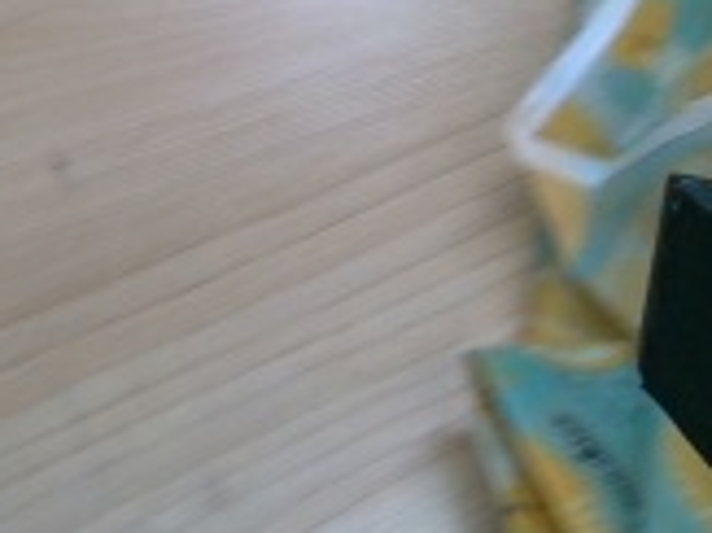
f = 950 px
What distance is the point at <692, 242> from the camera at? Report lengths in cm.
Close to 9.6 cm.
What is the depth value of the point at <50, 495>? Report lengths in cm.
19.4 cm.
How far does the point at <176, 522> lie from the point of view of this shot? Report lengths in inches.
Its depth is about 7.6 in.
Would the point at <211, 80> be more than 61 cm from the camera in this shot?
No.
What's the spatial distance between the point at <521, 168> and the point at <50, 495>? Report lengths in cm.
It comes to 14.4 cm.
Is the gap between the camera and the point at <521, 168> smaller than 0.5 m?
Yes.
